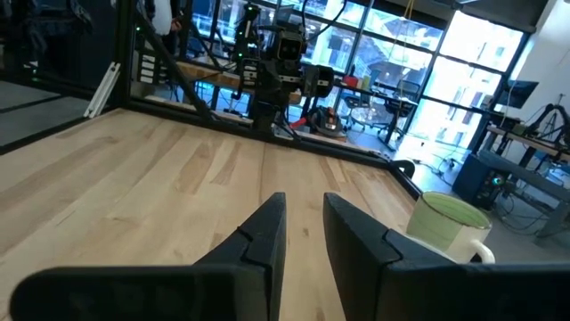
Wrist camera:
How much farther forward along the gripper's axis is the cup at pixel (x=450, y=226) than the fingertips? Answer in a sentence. The gripper's remaining advance to be level with the cup at pixel (x=450, y=226) is 197 millimetres.
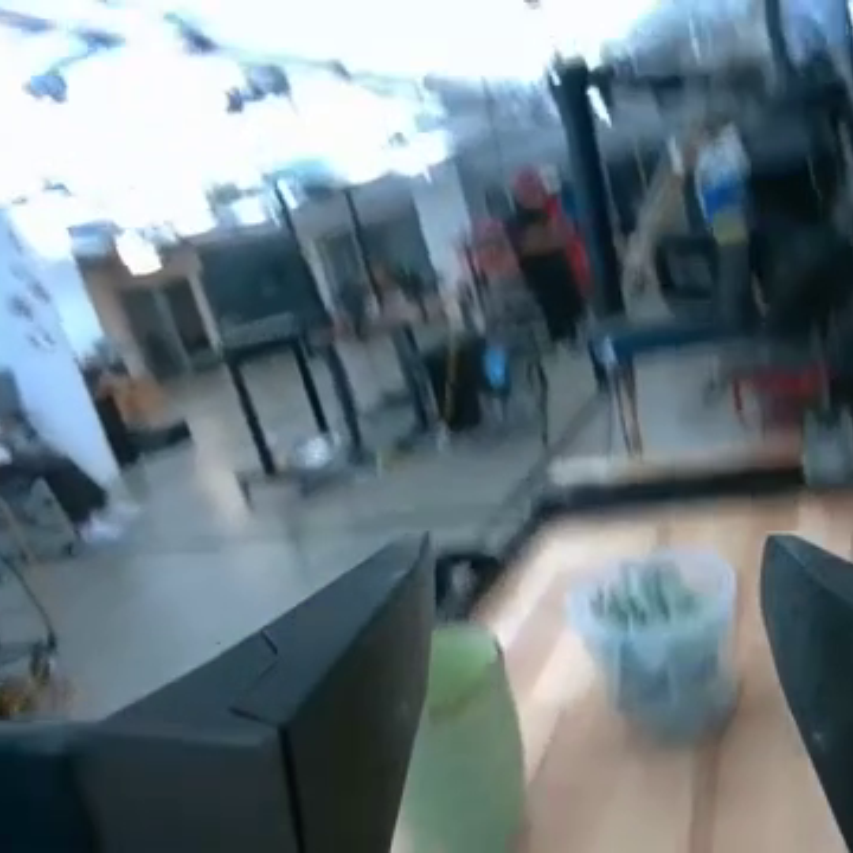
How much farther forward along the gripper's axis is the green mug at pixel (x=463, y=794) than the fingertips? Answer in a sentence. The gripper's remaining advance to be level with the green mug at pixel (x=463, y=794) is 193 millimetres.
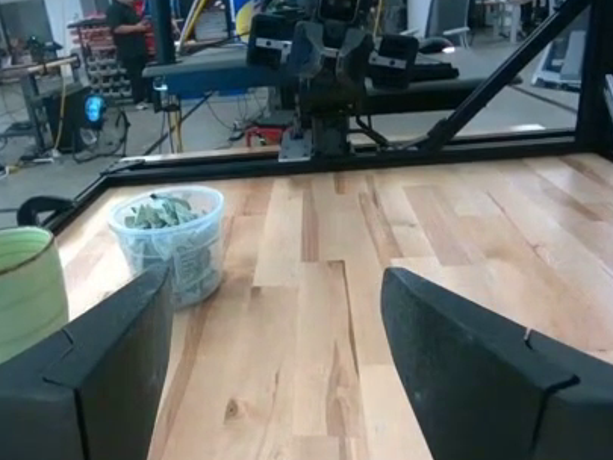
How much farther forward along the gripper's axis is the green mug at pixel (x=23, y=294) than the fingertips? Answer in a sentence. The gripper's remaining advance to be level with the green mug at pixel (x=23, y=294) is 162 millimetres.
